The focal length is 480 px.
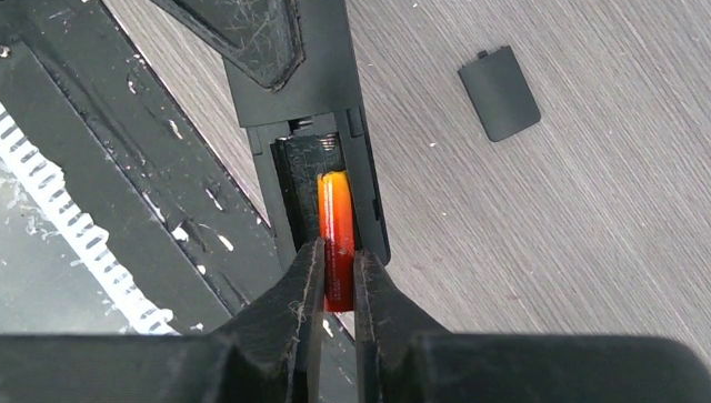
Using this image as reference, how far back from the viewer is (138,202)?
1.127 ft

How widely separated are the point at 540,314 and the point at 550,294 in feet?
0.054

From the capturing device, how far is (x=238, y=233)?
347mm

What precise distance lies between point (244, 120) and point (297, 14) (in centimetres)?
3.5

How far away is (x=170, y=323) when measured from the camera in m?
0.353

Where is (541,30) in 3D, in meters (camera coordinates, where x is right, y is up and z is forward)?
(0.126, 0.116, 0.325)

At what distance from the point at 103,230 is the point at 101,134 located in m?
0.069

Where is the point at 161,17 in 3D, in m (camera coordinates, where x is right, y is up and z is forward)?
(-0.135, 0.128, 0.330)

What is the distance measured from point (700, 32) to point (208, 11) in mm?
342

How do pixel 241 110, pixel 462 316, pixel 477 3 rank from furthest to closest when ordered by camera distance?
pixel 462 316 → pixel 477 3 → pixel 241 110

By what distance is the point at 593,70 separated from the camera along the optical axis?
0.328 meters

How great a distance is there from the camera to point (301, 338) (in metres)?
0.079

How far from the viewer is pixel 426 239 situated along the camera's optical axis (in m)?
0.345

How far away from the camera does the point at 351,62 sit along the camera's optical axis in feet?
0.456

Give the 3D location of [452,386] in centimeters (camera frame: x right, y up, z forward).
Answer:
(0.7, -1.2, 3.2)

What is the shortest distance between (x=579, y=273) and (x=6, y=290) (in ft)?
1.386

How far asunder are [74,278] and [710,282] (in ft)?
1.516

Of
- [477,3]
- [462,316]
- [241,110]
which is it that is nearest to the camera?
[241,110]

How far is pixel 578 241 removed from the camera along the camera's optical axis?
1.122 ft

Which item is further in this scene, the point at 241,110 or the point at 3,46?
the point at 3,46

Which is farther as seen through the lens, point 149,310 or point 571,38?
point 149,310

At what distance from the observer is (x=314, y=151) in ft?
0.494
